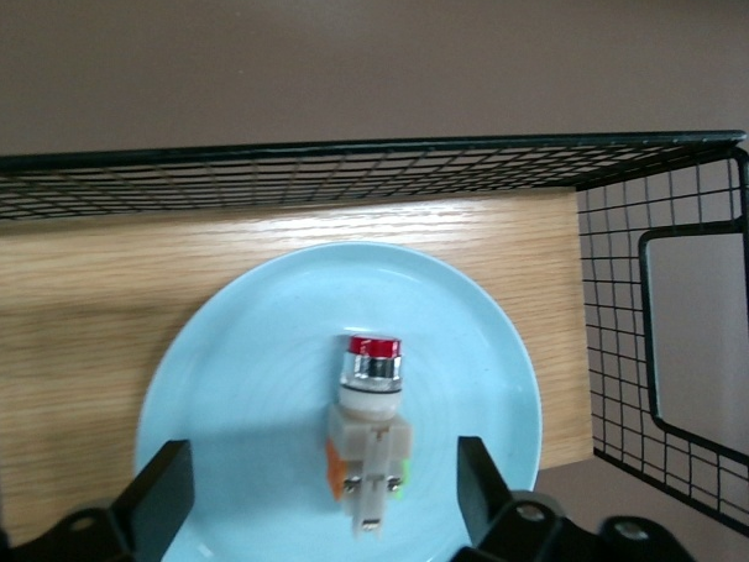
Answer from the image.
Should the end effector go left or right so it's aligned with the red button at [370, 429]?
Right.
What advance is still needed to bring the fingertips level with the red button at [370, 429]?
~3.9 centimetres.
